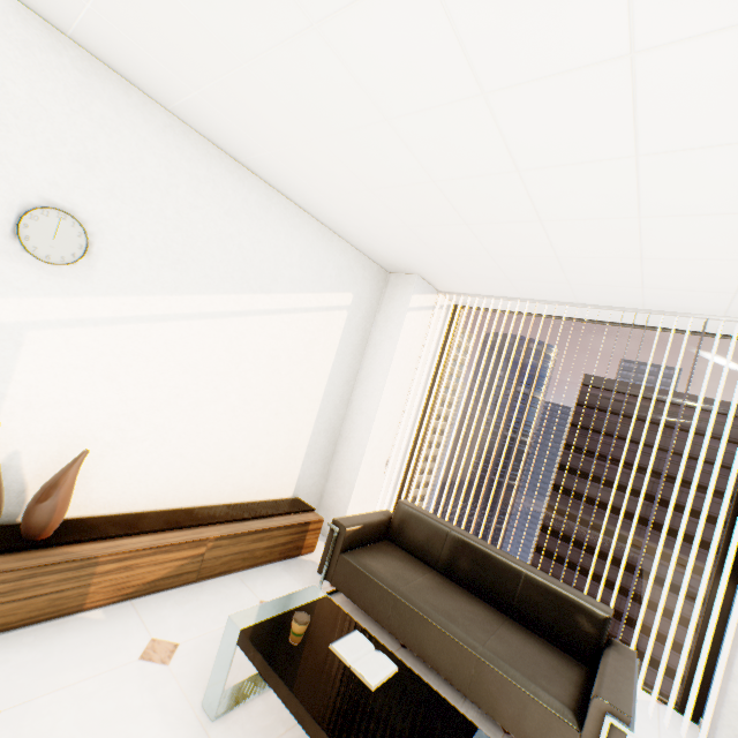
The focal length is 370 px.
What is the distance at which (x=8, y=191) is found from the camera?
186cm

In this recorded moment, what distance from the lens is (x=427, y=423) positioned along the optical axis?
4.60 m

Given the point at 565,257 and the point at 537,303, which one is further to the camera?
the point at 537,303

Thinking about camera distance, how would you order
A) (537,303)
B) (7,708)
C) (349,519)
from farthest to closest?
(537,303) > (349,519) > (7,708)

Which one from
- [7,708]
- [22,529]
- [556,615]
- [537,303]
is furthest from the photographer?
[537,303]

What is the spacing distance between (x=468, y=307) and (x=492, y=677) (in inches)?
142

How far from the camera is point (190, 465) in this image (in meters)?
2.91

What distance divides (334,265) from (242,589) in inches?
112

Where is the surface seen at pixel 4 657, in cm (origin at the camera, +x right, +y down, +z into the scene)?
(-173, 137, 175)

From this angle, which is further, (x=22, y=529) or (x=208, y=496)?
(x=208, y=496)

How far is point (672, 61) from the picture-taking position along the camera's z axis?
1166mm

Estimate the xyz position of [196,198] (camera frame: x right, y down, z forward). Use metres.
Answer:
(-1.18, -1.17, 2.53)

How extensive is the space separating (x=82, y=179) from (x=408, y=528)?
10.9ft

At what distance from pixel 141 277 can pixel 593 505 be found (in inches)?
2370

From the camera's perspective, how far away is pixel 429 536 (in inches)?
122

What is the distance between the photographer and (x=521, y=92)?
144 centimetres

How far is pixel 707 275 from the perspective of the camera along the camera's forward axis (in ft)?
7.57

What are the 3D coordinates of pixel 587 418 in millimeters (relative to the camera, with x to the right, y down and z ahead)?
(30979, 6948, 52312)

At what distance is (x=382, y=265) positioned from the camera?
13.3 ft

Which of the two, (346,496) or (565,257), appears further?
(346,496)

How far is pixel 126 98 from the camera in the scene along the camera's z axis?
84.0 inches

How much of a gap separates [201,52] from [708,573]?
6176 cm

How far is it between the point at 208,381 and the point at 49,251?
1.23m
